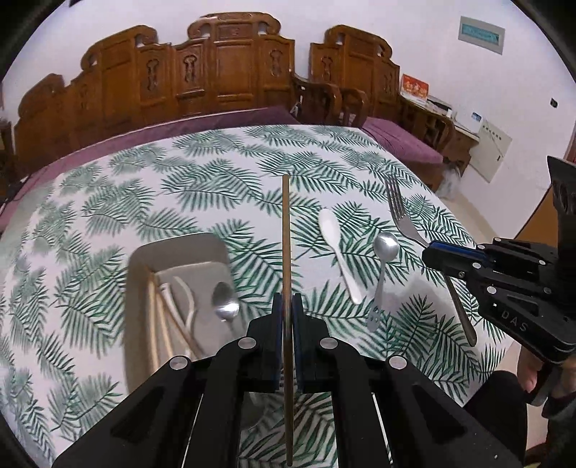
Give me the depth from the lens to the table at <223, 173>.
42 cm
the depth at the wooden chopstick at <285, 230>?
16 cm
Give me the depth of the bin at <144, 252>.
23 cm
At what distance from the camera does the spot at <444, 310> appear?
26 cm
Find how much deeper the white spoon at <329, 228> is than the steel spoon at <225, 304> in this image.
9 cm
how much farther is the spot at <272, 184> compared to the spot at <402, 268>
10 cm
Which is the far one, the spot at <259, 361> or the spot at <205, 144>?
the spot at <205, 144>
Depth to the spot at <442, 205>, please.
45 cm
